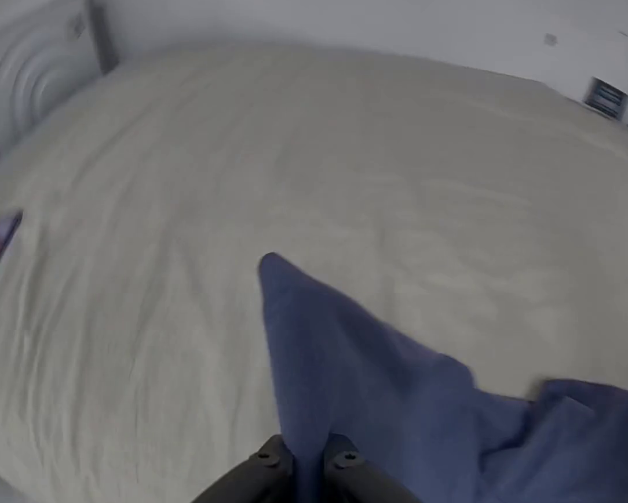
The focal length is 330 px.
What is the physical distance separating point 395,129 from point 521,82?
2.260 ft

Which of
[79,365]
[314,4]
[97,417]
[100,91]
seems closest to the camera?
[97,417]

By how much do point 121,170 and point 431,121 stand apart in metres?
0.534

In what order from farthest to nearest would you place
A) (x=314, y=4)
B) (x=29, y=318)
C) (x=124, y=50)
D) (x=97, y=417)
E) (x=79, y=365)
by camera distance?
(x=124, y=50) > (x=314, y=4) > (x=29, y=318) > (x=79, y=365) > (x=97, y=417)

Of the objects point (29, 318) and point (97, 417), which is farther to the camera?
point (29, 318)

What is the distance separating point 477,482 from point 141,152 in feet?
2.032

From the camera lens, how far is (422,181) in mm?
430

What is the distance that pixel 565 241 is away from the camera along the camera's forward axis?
37.0 centimetres

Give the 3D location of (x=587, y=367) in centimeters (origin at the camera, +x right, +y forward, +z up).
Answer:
(30.0, 26.0, -11.5)

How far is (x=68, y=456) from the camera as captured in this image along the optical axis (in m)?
0.204

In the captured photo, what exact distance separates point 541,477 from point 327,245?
1.006 feet

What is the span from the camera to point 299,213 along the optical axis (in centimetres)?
38.6

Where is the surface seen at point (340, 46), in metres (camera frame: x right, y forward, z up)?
(0.087, 0.960, 0.682)

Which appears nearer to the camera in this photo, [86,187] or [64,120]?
[86,187]

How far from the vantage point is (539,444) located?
19.7 centimetres

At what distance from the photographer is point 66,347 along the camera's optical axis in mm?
273

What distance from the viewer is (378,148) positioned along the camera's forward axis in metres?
0.477

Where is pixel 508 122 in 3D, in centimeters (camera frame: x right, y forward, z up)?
(40.4, 58.7, 28.2)

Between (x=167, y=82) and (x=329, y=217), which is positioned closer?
(x=329, y=217)

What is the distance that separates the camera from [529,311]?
1.000ft

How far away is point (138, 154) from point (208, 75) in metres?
0.372

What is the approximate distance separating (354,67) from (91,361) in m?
0.824

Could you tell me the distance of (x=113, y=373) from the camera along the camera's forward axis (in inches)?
10.22
